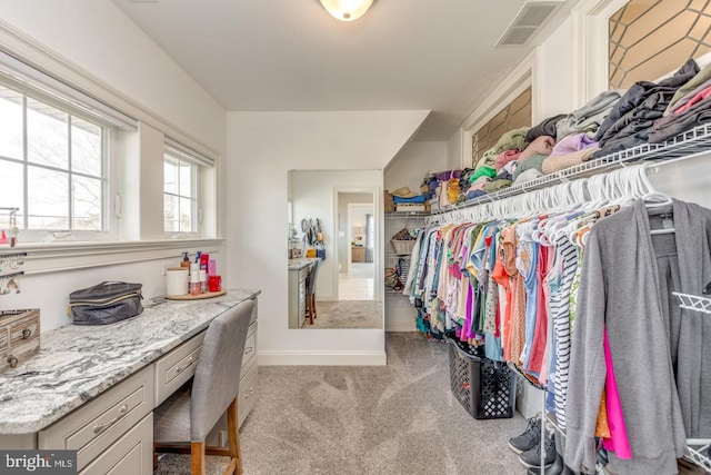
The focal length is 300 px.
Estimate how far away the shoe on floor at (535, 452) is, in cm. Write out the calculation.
Edge pixels: (519, 461), (554, 439)
Real size ≈ 22.0 cm
Apparent size = √((554 - 519)² + (461 - 439)²) = 41 px
Depth = focal length × real size / apparent size = 300 × 22.0 / 41 = 161.0 cm
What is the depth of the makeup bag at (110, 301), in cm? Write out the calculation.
Edge pixels: (69, 304), (143, 299)
Real size ≈ 34.5 cm
Apparent size = √((143 - 69)² + (304 - 299)²) = 74 px
Depth = focal length × real size / apparent size = 300 × 34.5 / 74 = 139.9 cm
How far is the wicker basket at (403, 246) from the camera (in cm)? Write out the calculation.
Edge pixels: (390, 241), (416, 242)
Real size ≈ 29.9 cm
Apparent size = √((416 - 390)² + (242 - 241)²) = 26 px
Depth = focal length × real size / apparent size = 300 × 29.9 / 26 = 345.0 cm
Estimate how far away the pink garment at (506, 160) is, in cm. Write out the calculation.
Edge pixels: (495, 167), (520, 152)
Real size ≈ 19.3 cm
Apparent size = √((520 - 495)² + (167 - 152)²) = 29 px
Depth = focal length × real size / apparent size = 300 × 19.3 / 29 = 199.7 cm
